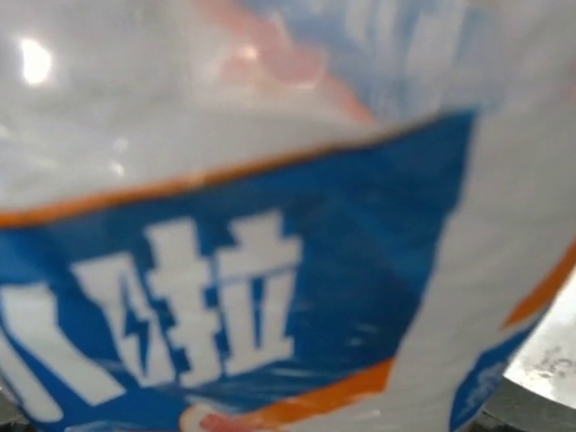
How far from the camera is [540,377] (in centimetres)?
20.3

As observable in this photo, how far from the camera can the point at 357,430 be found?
0.060 metres

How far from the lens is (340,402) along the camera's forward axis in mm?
56

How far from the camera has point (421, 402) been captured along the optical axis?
0.059m

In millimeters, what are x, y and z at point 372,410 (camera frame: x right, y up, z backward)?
(10, -23, -58)

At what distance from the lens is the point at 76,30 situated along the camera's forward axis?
0.043 m

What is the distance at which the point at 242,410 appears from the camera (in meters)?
0.056

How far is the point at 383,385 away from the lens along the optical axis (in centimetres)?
5.6

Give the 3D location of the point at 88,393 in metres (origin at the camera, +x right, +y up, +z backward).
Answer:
(-0.022, -0.020, -0.056)

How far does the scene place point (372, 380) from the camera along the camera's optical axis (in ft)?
0.180

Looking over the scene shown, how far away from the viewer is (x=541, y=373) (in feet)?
0.667
